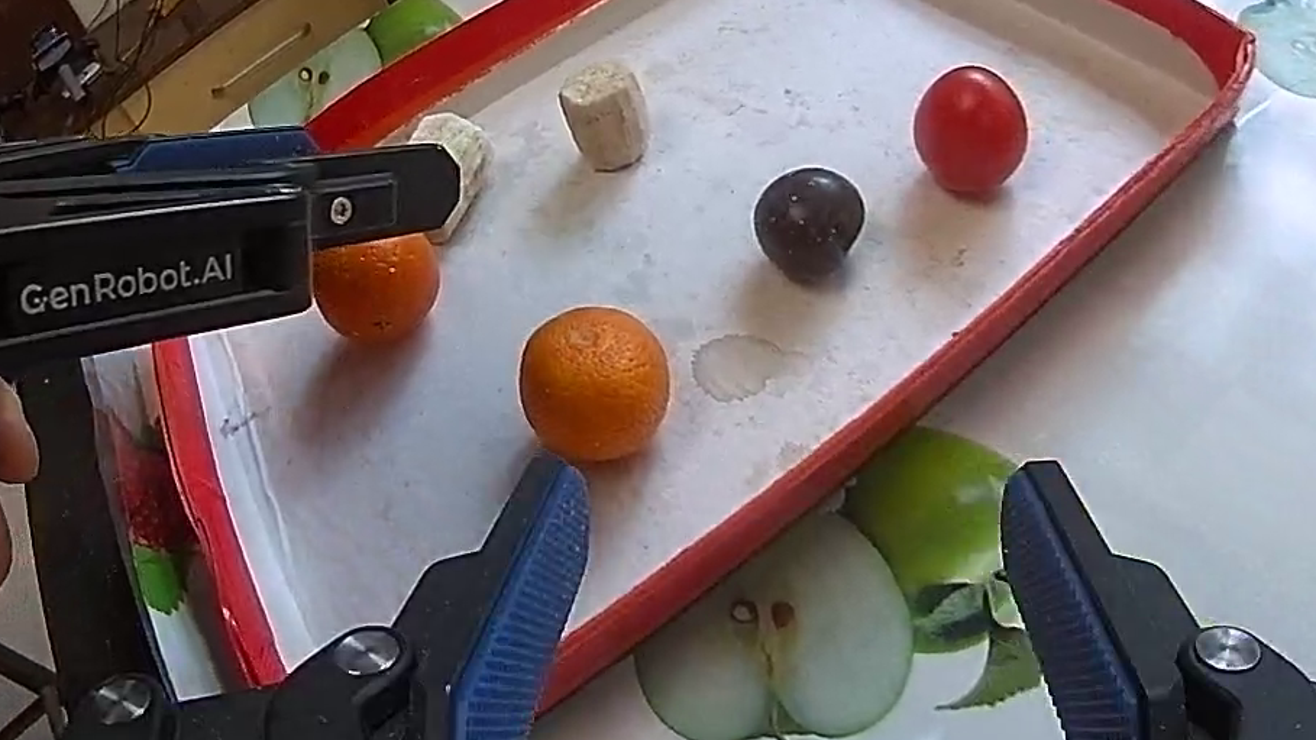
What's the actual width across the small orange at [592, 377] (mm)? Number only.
33

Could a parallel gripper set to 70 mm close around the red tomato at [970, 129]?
Yes.

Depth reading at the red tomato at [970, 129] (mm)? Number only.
222

